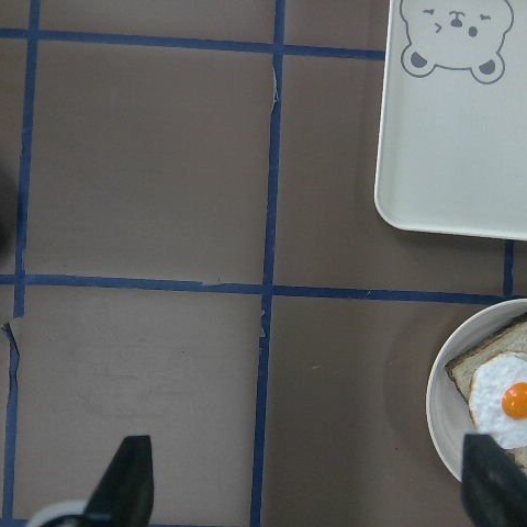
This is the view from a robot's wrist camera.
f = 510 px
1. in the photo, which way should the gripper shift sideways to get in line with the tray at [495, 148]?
right
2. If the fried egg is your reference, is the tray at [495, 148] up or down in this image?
up
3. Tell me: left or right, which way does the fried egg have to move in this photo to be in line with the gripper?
left
